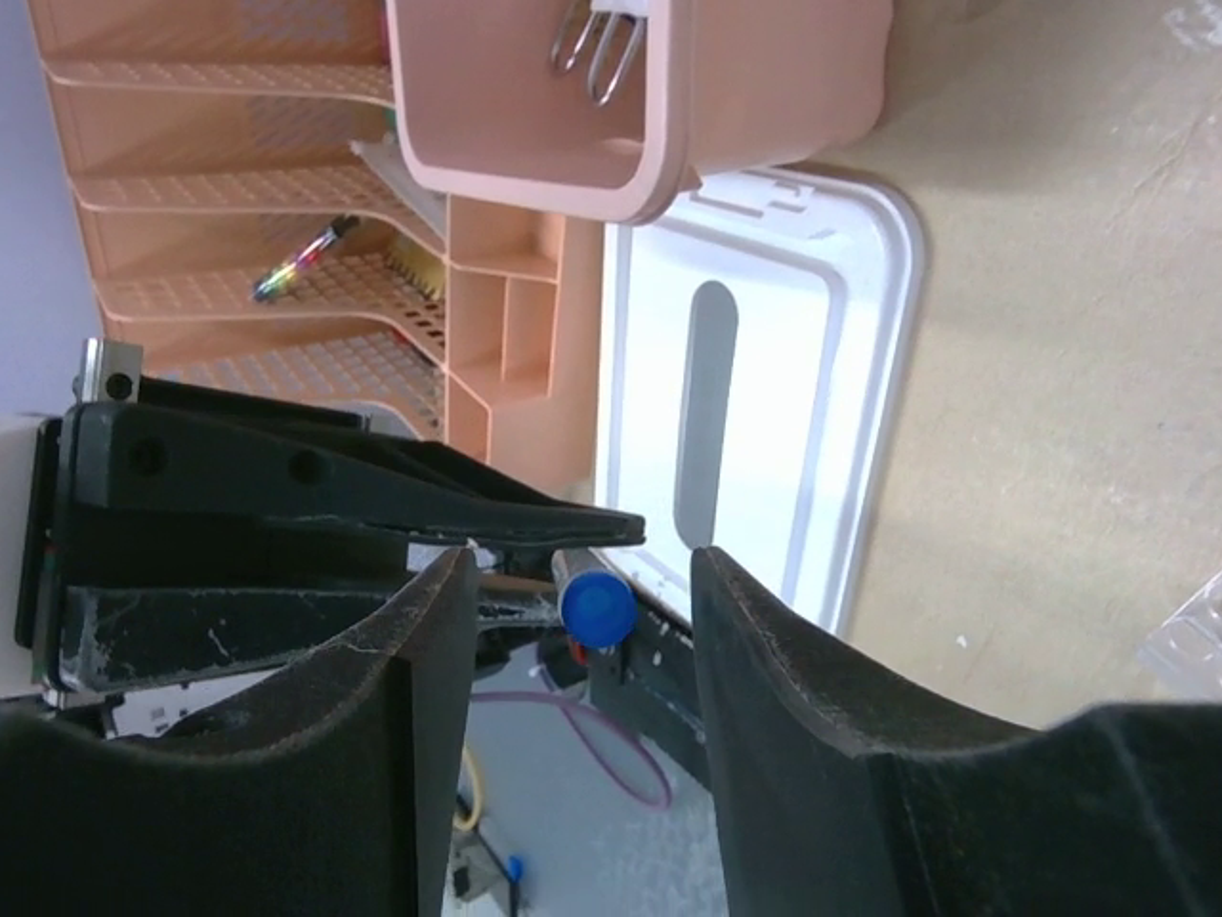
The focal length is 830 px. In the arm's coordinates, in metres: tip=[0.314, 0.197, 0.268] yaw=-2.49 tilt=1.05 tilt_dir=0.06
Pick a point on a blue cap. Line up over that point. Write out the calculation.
Blue cap: at (594, 606)
Where the gripper would land: (1196, 357)
Offset right in the picture ≈ 0.002 m
Offset up in the picture ≈ -0.009 m
Picture right, in the arm's axes = (cos(yaw), sin(yaw)) = (cos(-2.49), sin(-2.49)) = (-0.795, -0.606)
Picture up, in the arm's axes = (-sin(yaw), cos(yaw)) = (0.606, -0.795)
Move = offset right * picture right + offset up * picture up = 0.002 * (-0.795, -0.606) + (-0.009) * (0.606, -0.795) = (-0.007, 0.006) m
New position = tip + move = (0.314, 0.197) + (-0.007, 0.006) = (0.307, 0.203) m
Length of the move = sqrt((-0.007)^2 + 0.006^2) = 0.009 m
Lined up before the move (within 0.02 m)? 0.009 < 0.02, so yes
